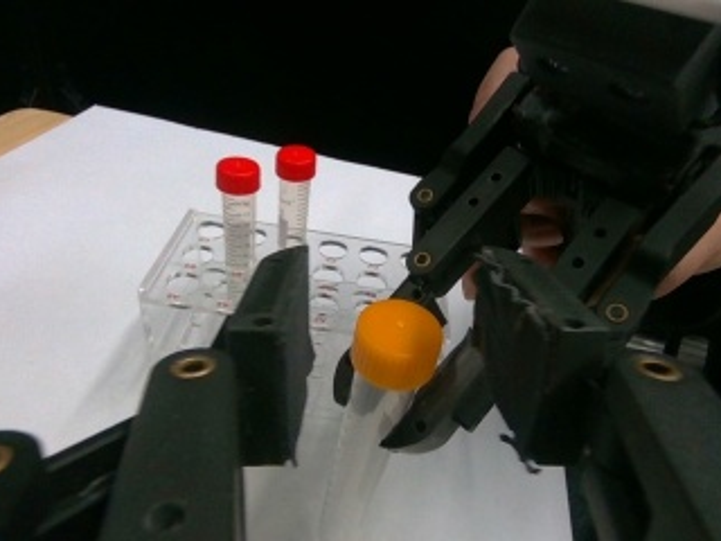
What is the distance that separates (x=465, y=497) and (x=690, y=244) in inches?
7.09

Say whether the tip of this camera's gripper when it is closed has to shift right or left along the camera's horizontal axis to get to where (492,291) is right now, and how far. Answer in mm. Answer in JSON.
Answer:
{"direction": "right", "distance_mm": 17}

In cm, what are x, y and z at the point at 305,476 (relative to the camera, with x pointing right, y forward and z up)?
(-2.8, 24.9, -10.5)

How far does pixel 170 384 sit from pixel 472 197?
111mm

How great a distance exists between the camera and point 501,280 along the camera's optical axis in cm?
8.9

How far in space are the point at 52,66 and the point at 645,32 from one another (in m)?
1.515

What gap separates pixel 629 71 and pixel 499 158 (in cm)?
4.2

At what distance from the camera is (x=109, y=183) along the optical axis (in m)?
0.431

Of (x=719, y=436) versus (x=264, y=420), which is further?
(x=264, y=420)

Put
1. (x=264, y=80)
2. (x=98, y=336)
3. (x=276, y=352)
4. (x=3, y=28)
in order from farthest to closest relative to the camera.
(x=3, y=28)
(x=264, y=80)
(x=98, y=336)
(x=276, y=352)

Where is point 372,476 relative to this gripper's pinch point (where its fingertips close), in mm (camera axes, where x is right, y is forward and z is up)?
(-3, 29, -52)

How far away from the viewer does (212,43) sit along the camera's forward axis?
106.3cm

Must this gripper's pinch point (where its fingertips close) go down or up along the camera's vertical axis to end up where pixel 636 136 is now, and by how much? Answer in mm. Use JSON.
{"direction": "up", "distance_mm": 45}

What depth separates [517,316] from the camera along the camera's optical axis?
0.266 ft

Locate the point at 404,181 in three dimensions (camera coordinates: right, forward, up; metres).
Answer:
(0.044, 0.500, 0.090)

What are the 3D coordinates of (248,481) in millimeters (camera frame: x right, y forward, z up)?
(-56, 243, -106)

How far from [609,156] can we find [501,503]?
19.2cm

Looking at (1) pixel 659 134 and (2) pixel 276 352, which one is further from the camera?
(1) pixel 659 134

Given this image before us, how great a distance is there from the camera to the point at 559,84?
5.71 inches

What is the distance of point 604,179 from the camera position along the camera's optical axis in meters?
0.137

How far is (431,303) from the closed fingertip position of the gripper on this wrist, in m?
0.044

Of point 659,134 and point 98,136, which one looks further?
point 98,136

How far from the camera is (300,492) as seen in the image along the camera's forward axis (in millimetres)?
242

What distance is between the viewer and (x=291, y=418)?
3.25 inches

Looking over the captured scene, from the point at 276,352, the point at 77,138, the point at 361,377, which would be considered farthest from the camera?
the point at 77,138

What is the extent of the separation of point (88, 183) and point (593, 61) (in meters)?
0.426

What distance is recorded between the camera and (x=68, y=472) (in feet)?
0.204
